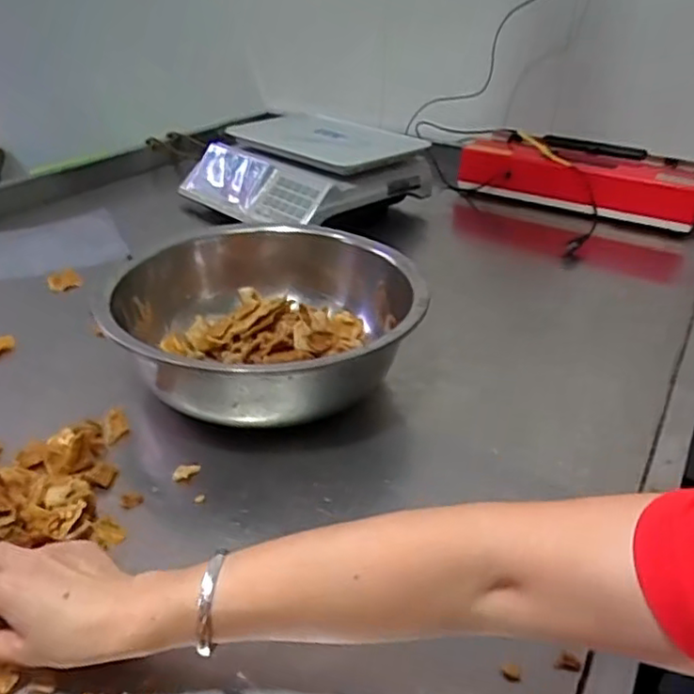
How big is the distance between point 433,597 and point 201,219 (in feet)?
2.97

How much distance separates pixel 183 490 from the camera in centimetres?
57.2

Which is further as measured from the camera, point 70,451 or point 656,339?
point 656,339

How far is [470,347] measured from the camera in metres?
0.77

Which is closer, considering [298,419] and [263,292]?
[298,419]

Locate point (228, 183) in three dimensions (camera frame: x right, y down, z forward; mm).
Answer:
(-191, -264, 1039)

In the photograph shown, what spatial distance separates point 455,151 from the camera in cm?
122.6

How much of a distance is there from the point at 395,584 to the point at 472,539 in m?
0.05

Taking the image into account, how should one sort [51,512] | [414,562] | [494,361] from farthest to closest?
1. [494,361]
2. [51,512]
3. [414,562]

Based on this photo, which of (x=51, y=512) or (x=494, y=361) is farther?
(x=494, y=361)

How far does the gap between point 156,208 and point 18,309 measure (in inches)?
17.48

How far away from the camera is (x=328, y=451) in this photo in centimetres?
62.4

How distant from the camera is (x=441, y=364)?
2.431 ft

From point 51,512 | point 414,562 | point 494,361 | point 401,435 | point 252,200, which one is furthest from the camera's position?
point 252,200

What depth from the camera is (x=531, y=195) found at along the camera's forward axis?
1.09 metres

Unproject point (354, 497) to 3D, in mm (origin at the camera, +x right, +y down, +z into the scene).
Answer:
(7, 133, 567)

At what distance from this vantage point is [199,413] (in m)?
0.62

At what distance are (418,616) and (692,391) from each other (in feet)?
1.42

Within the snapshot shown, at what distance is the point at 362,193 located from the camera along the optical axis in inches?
39.49

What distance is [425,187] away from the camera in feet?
3.58

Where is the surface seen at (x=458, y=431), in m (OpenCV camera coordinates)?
(0.112, 0.085, 0.647)

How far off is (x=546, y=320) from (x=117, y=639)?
2.080 ft

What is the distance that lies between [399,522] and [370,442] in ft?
0.89
